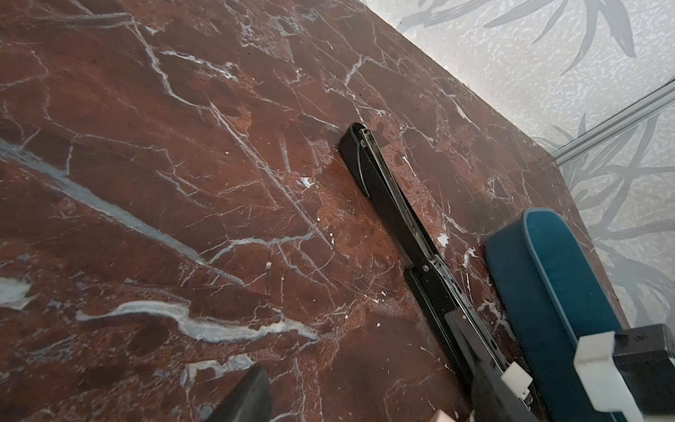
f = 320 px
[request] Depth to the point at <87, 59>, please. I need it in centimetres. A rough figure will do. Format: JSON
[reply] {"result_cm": 22}
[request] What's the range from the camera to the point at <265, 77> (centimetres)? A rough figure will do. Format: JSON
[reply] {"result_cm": 30}
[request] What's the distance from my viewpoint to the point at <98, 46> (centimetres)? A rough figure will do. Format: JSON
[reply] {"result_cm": 23}
